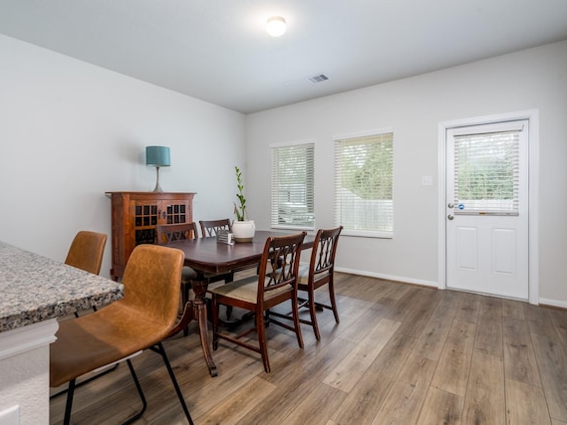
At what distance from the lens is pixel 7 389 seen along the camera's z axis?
55 cm

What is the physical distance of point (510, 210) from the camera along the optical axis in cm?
338

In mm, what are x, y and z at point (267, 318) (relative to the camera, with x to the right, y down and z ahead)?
(-148, 953, 2702)

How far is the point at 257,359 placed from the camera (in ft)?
6.90

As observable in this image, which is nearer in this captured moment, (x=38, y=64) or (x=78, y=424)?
(x=78, y=424)

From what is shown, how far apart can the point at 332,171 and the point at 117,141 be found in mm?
2981

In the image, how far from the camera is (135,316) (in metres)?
1.32

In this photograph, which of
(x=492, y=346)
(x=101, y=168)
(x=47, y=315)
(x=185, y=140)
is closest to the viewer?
(x=47, y=315)

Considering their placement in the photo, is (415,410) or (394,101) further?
(394,101)

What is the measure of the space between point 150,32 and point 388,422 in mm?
3532

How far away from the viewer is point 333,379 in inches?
74.3

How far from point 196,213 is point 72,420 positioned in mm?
3401

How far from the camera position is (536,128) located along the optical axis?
318cm

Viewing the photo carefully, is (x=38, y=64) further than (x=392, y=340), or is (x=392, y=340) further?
(x=38, y=64)

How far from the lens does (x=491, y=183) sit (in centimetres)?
348

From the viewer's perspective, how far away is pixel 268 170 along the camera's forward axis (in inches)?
210

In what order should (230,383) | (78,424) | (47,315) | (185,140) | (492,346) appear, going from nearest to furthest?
(47,315) → (78,424) → (230,383) → (492,346) → (185,140)

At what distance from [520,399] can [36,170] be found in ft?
14.4

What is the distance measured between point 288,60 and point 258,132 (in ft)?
6.95

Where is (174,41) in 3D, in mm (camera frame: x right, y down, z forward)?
(-1088, -1710, 2959)

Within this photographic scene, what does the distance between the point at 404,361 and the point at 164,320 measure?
5.55ft

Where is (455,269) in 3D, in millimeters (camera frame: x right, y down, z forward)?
(2085, 689, 3701)

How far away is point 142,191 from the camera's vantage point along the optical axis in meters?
3.76
